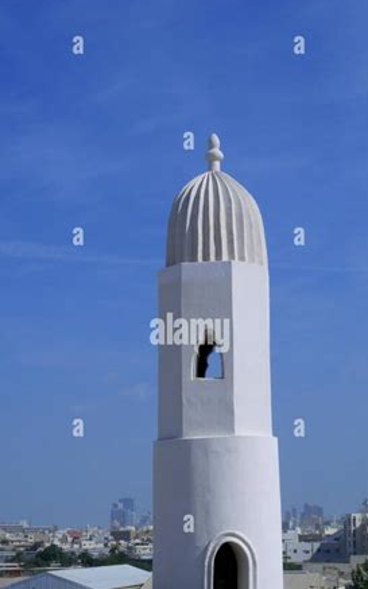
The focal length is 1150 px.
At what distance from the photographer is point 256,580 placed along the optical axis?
1290 cm

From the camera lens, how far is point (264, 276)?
14146 mm

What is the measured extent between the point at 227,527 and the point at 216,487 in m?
0.47

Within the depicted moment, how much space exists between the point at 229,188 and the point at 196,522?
414cm

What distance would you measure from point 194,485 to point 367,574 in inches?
1263

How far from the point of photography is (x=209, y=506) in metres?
12.9

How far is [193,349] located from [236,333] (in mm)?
550

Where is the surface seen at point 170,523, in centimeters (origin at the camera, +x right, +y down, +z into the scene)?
(-16, 264, 1311)

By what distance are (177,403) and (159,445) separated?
21.1 inches

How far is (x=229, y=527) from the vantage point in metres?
12.9

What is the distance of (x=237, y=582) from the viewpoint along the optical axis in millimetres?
13016

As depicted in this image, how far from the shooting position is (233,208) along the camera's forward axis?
1419cm

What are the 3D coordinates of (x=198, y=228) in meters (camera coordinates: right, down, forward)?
(0.18, -0.80, 14.01)

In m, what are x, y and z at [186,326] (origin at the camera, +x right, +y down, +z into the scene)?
(0.03, 0.39, 13.72)

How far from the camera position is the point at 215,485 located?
12995 millimetres

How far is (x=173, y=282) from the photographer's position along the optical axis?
13.8 meters

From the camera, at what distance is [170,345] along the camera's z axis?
1377 centimetres
